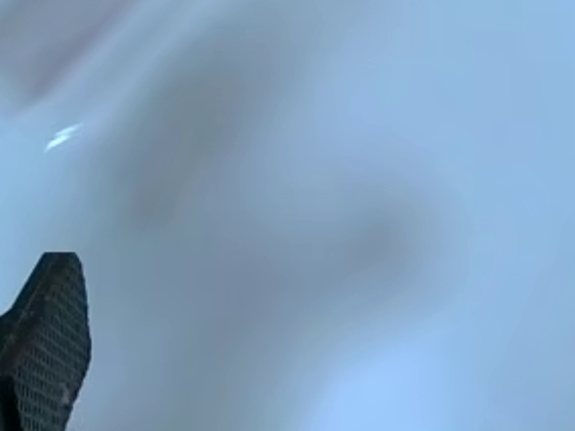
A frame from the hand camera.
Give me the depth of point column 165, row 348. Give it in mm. 298 millimetres
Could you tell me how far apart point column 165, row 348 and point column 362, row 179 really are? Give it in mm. 89 millimetres
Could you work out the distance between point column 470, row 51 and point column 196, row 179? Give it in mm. 107 millimetres
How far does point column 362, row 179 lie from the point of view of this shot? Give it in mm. 309 millimetres
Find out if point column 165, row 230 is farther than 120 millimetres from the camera yes
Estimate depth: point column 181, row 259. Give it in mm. 300 millimetres
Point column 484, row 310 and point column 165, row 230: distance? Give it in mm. 116 millimetres
